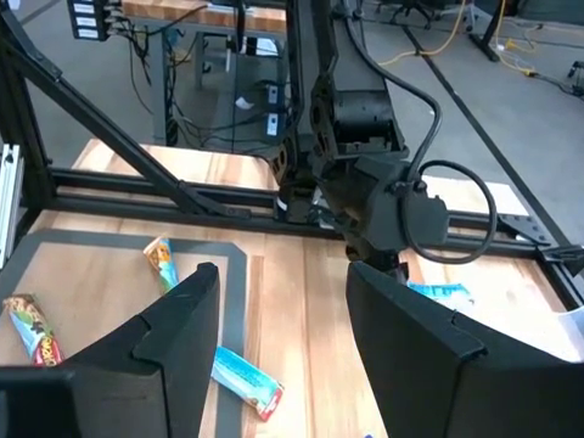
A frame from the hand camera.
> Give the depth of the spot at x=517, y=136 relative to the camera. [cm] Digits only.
283.4
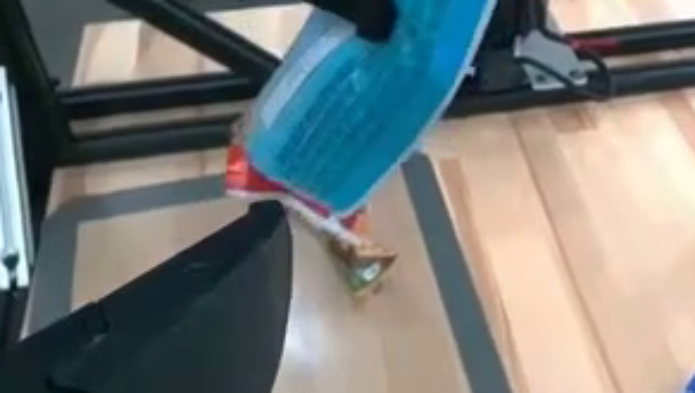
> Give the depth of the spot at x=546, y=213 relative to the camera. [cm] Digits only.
58.7
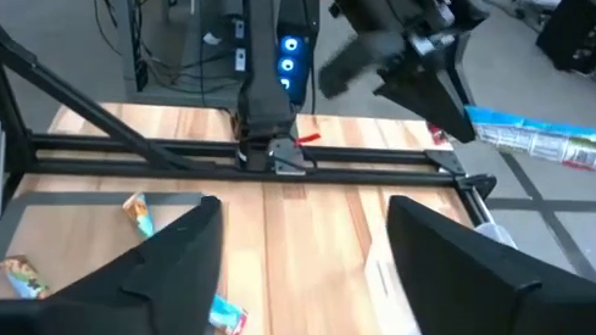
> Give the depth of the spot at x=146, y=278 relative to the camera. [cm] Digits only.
6.2
